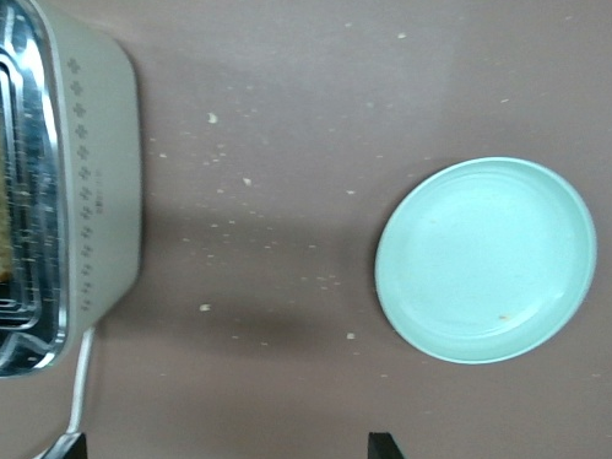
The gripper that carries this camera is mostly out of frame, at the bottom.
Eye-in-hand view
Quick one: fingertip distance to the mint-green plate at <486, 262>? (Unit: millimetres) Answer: Around 381 mm, I'd say.
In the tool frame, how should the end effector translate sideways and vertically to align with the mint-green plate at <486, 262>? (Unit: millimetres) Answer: Shift 230 mm to the right and 37 mm up.
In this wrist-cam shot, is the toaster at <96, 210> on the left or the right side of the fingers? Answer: Left, judging by the image.
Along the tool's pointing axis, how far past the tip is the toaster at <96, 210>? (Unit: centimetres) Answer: It's 17.8 cm.
